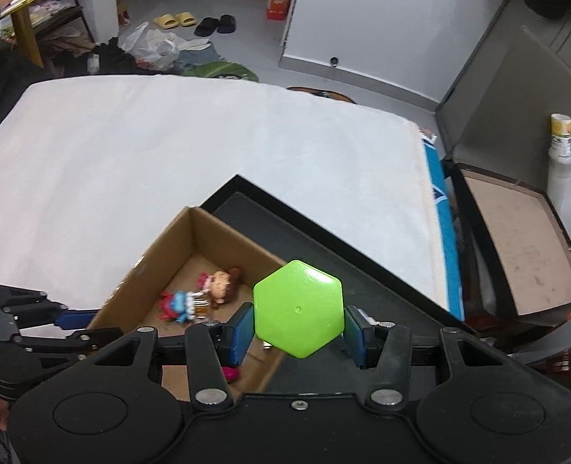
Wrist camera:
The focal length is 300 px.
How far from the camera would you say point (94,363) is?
6.3 centimetres.

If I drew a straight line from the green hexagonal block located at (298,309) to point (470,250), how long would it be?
51.7 centimetres.

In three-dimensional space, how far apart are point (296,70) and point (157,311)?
149.3 centimetres.

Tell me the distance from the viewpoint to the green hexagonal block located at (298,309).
13.1 centimetres.

